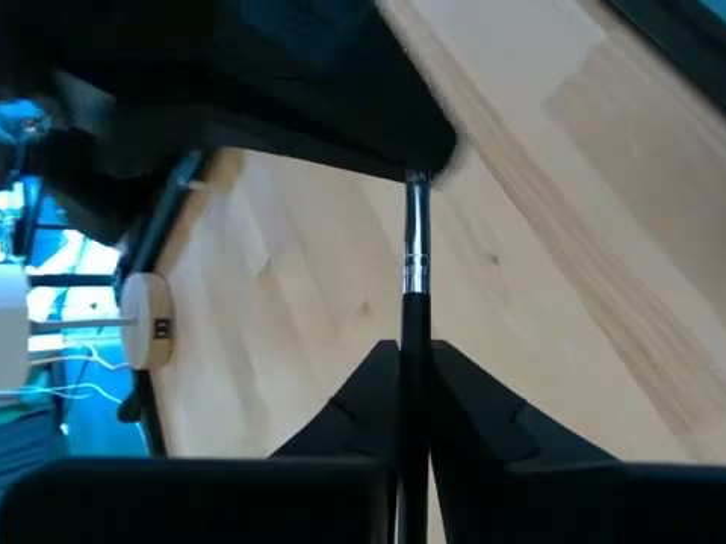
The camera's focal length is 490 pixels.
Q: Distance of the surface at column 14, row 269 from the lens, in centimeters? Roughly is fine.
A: 58 centimeters or so.
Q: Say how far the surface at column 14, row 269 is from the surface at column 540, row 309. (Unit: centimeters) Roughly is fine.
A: ~60 centimeters
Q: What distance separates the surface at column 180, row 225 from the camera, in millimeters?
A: Looks like 664 millimeters.
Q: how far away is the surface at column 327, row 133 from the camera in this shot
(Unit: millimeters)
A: 109 millimeters.
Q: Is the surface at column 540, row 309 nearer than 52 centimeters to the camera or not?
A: Yes
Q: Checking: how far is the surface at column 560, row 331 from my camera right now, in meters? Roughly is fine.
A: Close to 0.27 meters.
